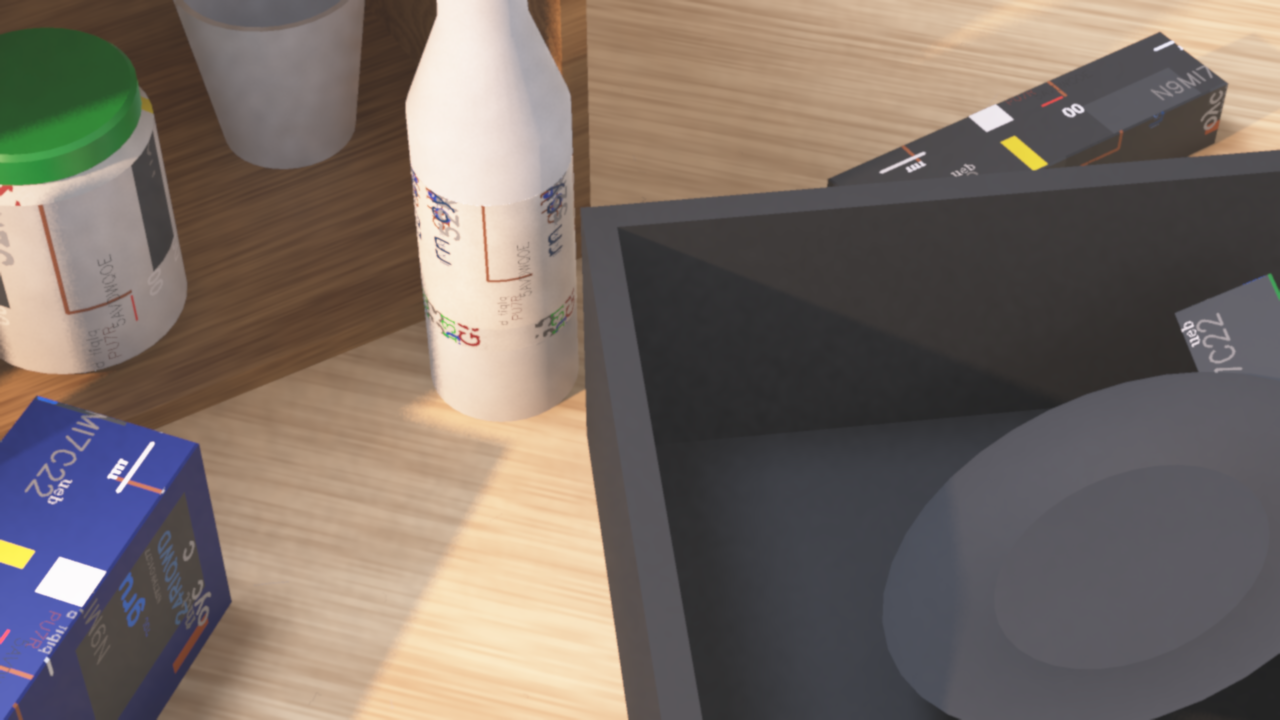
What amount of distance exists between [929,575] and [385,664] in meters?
0.20

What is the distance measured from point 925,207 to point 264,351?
0.908 feet

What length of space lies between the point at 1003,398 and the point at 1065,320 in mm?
45

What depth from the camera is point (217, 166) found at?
1.00 metres

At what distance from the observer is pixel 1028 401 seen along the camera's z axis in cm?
90.1

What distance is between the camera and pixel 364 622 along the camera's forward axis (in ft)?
2.74

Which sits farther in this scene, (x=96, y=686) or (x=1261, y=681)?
(x=1261, y=681)

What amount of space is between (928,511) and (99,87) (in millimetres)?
345

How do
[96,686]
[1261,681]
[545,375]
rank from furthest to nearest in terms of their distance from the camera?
[545,375], [1261,681], [96,686]

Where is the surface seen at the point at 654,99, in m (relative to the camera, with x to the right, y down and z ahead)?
(0.007, -0.120, 1.046)

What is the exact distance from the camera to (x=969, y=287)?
85.1 cm

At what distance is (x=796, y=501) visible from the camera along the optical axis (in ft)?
2.86

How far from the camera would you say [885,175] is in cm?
95.4

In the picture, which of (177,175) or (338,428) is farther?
(177,175)

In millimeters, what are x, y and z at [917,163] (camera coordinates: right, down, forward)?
(117, -83, 960)

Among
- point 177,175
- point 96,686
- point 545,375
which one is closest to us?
point 96,686

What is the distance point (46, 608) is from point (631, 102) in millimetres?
417

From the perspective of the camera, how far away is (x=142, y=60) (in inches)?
41.25

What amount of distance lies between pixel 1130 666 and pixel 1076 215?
188mm

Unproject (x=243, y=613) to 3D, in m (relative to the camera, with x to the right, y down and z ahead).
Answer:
(-0.146, 0.093, 0.838)

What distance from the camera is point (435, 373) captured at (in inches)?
35.79

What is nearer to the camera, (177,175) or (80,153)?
(80,153)

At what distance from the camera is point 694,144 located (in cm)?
102.4
